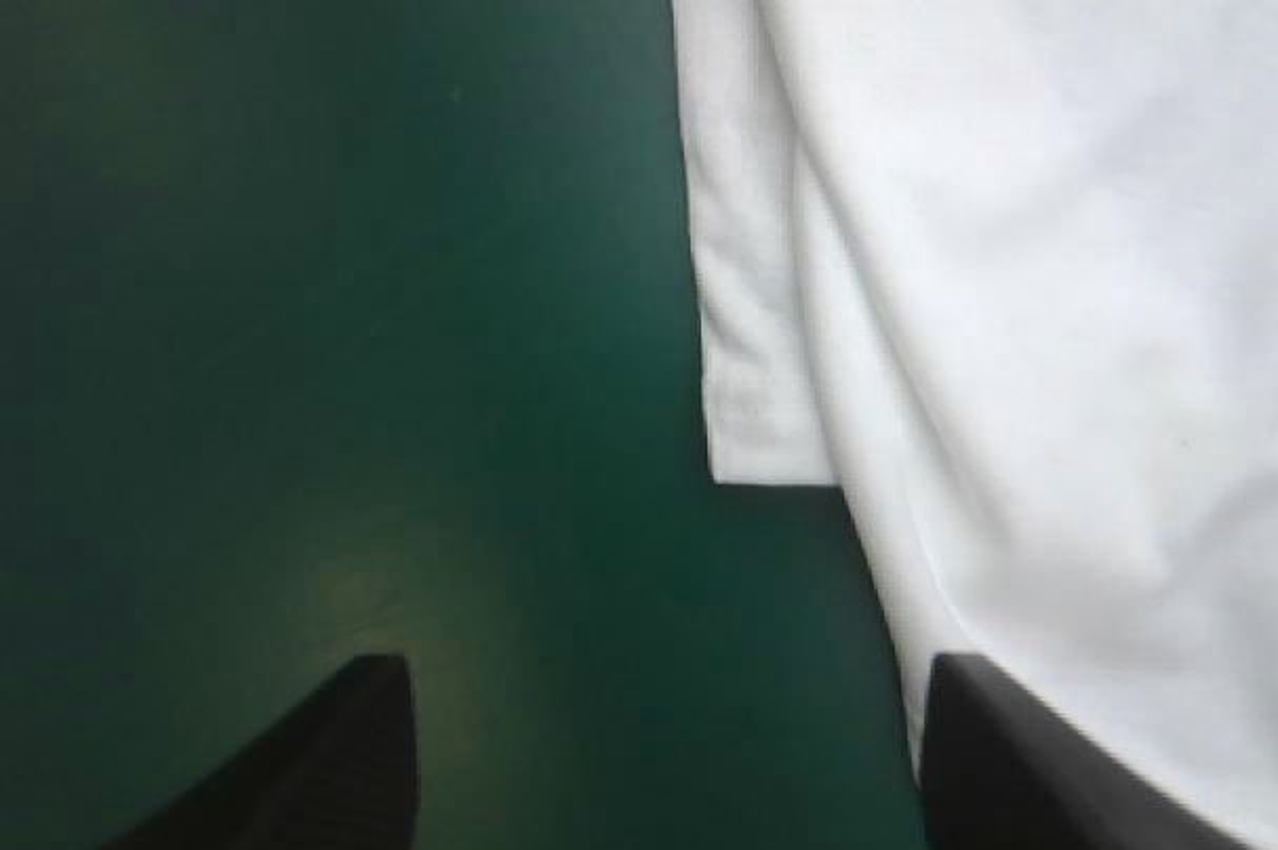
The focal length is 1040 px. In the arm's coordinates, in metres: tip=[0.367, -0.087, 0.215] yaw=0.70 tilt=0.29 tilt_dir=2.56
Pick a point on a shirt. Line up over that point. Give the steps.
Shirt: at (759, 400)
Where the gripper would land: (719, 536)
Offset right in the picture ≈ 0.009 m
Offset up in the picture ≈ 0.033 m
Picture right, in the arm's axes = (cos(yaw), sin(yaw)) = (cos(0.70), sin(0.70)) = (0.765, 0.644)
Picture up, in the arm's axes = (-sin(yaw), cos(yaw)) = (-0.644, 0.765)
Move = offset right × picture right + offset up × picture up = 0.009 × (0.765, 0.644) + 0.033 × (-0.644, 0.765) = (-0.014, 0.031) m
Target = tip + move = (0.367, -0.087) + (-0.014, 0.031) = (0.353, -0.056) m
Length of the move = √((-0.014)² + 0.031²) = 0.034 m
Lined up before moving (within 0.02 m)? 0.034 ≥ 0.02, so no
